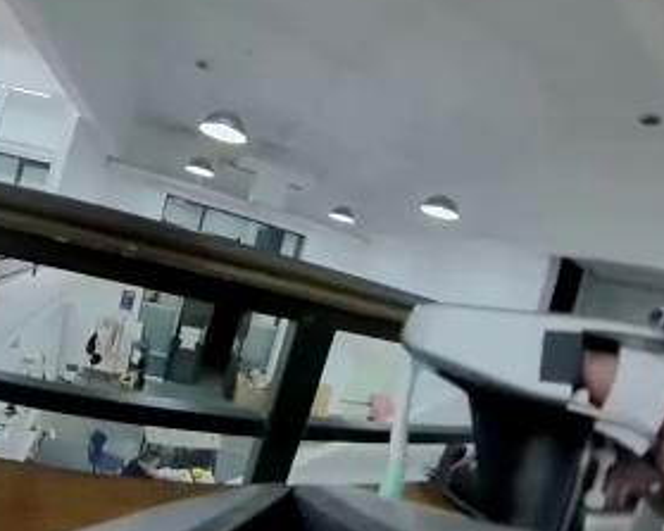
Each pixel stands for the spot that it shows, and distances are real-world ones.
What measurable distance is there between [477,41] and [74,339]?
707.7 centimetres

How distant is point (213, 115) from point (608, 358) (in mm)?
3795

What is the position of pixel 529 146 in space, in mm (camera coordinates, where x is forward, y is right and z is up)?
(4192, 2427, 1475)

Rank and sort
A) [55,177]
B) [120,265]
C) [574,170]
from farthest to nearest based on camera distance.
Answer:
1. [574,170]
2. [55,177]
3. [120,265]

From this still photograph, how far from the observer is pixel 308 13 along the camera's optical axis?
3.036 meters

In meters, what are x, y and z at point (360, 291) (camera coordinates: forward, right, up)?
(0.461, 0.037, -0.033)

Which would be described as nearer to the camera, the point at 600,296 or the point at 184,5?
the point at 184,5

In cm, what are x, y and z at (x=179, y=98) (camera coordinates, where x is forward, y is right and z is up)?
(459.1, -206.3, 240.2)

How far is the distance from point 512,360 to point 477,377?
16mm

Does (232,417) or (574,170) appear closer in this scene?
(232,417)

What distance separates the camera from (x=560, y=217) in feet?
16.504

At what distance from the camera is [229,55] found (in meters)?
3.727

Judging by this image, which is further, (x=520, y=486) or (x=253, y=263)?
(x=253, y=263)

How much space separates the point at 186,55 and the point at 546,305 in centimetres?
571.4

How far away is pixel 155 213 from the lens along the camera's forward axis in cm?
602.6

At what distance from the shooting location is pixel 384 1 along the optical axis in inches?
108.66

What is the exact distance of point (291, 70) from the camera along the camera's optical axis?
3909 millimetres

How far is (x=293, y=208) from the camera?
22.890 feet

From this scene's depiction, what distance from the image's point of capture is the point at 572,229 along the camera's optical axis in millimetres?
5068

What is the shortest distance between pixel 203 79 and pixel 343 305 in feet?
15.466

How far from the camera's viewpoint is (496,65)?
3.164 meters

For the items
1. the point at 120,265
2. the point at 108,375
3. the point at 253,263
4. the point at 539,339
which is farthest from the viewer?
the point at 108,375

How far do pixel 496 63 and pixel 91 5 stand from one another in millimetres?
3432
